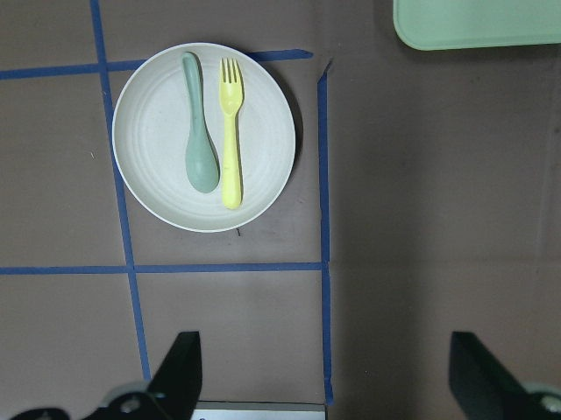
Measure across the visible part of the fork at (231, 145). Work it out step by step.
Actual size ~ 16.3 cm
Edges: (231, 59), (231, 208)
Apparent size = 208 - 59 = 149 px
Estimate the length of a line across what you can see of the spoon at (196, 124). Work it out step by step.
Actual size ~ 15.3 cm
Edges: (187, 52), (205, 192)
Apparent size = sqrt((205 - 187)**2 + (192 - 52)**2) = 141 px
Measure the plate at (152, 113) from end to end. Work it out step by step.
Actual size ~ 20.5 cm
Edges: (203, 43), (203, 231)
Apparent size = 231 - 43 = 188 px
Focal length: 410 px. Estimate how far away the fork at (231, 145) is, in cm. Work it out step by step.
Depth = focal length * actual size / apparent size = 410 * 16.3 / 149 = 44.9 cm
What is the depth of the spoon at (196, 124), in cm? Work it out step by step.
Depth = focal length * actual size / apparent size = 410 * 15.3 / 141 = 44.5 cm
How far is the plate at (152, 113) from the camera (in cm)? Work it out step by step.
Depth = focal length * actual size / apparent size = 410 * 20.5 / 188 = 44.7 cm
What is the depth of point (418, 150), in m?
0.448
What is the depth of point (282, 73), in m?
0.443
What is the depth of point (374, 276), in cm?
48.7
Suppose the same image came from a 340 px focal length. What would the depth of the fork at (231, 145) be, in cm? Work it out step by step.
Depth = focal length * actual size / apparent size = 340 * 16.3 / 149 = 37.2 cm
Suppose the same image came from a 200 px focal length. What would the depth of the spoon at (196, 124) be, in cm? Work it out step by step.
Depth = focal length * actual size / apparent size = 200 * 15.3 / 141 = 21.7 cm
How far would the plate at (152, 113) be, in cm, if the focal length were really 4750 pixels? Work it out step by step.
Depth = focal length * actual size / apparent size = 4750 * 20.5 / 188 = 518.0 cm
